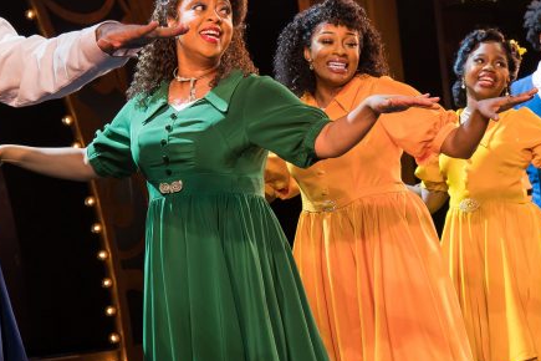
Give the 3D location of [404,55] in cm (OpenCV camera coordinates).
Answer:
(71, -67, 767)

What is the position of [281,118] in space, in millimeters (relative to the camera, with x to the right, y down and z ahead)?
(25, -142, 3280)

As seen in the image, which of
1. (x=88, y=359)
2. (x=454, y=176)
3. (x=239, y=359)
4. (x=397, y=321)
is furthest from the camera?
(x=88, y=359)

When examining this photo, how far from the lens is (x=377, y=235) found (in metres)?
3.87

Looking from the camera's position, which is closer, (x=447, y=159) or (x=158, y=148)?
(x=158, y=148)

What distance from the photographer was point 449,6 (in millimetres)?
8971

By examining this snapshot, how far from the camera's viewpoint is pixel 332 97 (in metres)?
4.02

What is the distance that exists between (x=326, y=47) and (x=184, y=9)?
0.65m

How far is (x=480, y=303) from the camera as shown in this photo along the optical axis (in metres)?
4.69

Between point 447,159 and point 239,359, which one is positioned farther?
point 447,159

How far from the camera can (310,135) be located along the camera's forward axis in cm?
324

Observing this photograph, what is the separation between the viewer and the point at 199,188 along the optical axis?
11.0 ft

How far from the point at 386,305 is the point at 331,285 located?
16 cm

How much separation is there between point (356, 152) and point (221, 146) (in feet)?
2.37

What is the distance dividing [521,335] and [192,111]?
1.70 m

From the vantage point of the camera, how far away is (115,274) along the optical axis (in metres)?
6.41

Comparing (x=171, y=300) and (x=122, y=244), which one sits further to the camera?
(x=122, y=244)

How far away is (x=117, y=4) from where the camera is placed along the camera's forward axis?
6586 mm

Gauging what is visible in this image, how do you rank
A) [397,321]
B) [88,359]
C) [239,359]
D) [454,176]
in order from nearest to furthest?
[239,359] < [397,321] < [454,176] < [88,359]

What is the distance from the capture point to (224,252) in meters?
3.28

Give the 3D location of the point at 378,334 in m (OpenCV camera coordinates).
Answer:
(0.29, 0.41, 3.82)

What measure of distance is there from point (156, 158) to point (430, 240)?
0.92 m

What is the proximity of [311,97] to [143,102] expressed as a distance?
0.74 meters
